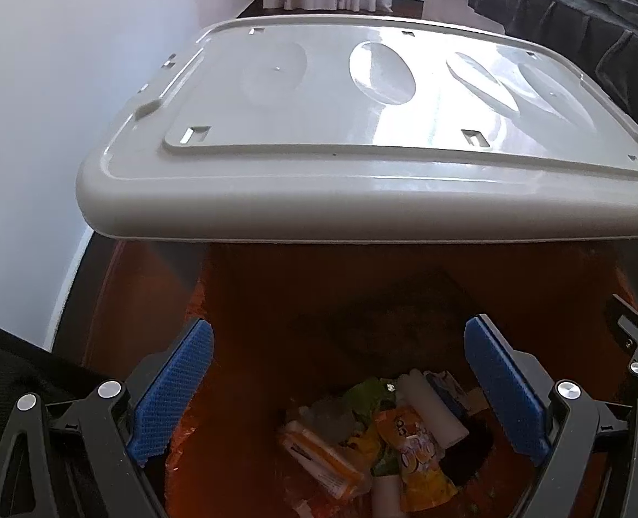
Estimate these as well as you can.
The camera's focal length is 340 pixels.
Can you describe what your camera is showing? A raised white plastic lid above a bin lined with an orange bag, with crumpled wrappers and cardboard tubes at the bottom and two blue-padded gripper fingers spread apart in front.
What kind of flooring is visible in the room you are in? dark reddish-brown floor
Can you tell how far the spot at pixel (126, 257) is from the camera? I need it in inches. 23.9 in.
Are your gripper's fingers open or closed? open
